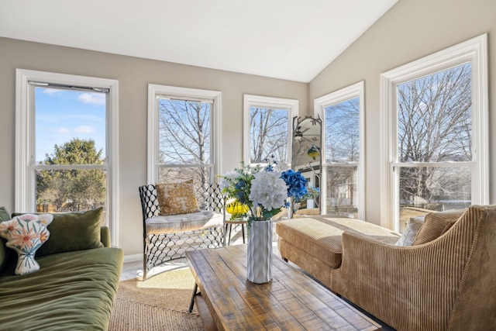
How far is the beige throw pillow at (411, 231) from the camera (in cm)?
168.3
